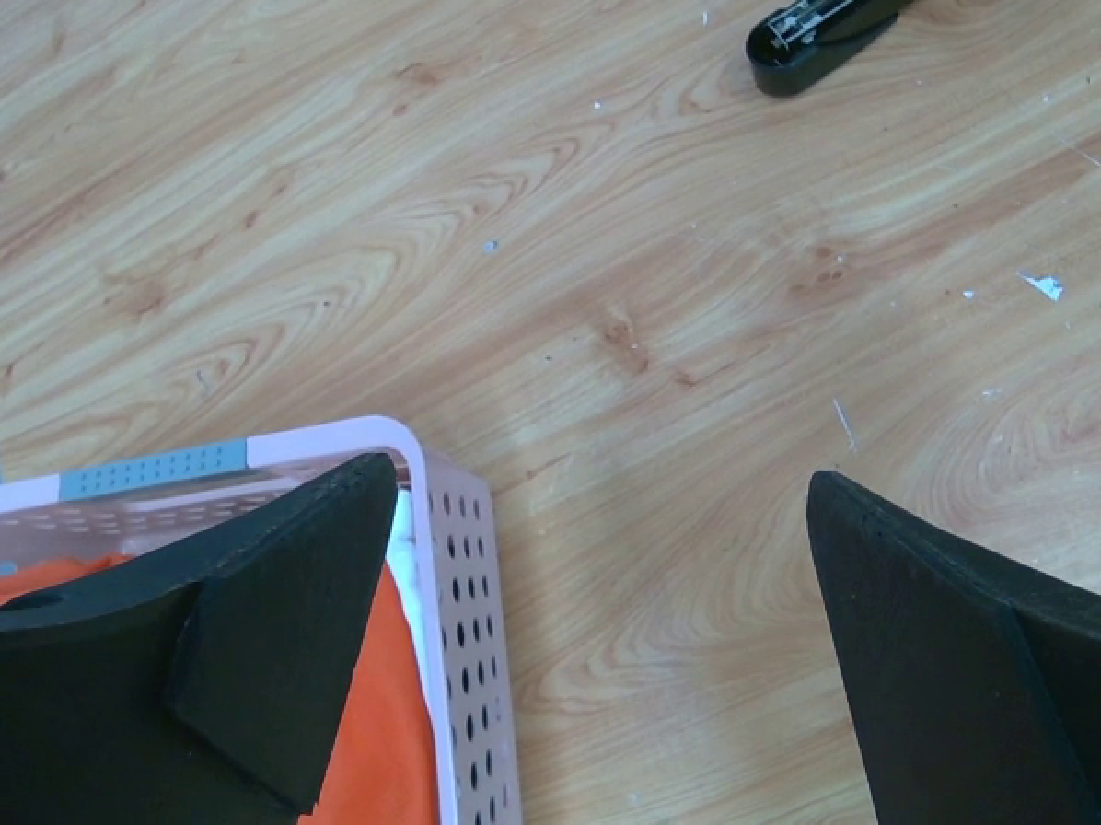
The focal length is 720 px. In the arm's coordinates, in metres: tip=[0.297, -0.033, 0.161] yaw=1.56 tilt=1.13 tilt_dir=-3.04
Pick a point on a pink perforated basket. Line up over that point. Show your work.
Pink perforated basket: pixel (129, 507)
Going straight down, the gripper lands at: (691, 526)
Gap right in the picture: about -0.211 m
Gap up in the picture: about 0.002 m
Picture right, in the arm's axes = (cos(yaw), sin(yaw)) = (cos(1.56), sin(1.56)) = (0.011, 1.000)
Picture up, in the arm's axes = (-sin(yaw), cos(yaw)) = (-1.000, 0.011)
Move = gap right * picture right + gap up * picture up = -0.211 * (0.011, 1.000) + 0.002 * (-1.000, 0.011) = (-0.004, -0.211) m
New position = tip + move = (0.297, -0.033) + (-0.004, -0.211) = (0.293, -0.244) m
Distance to move = sqrt((-0.004)^2 + (-0.211)^2) = 0.211 m
Already lined up (within 0.02 m)? 0.211 >= 0.02, so no
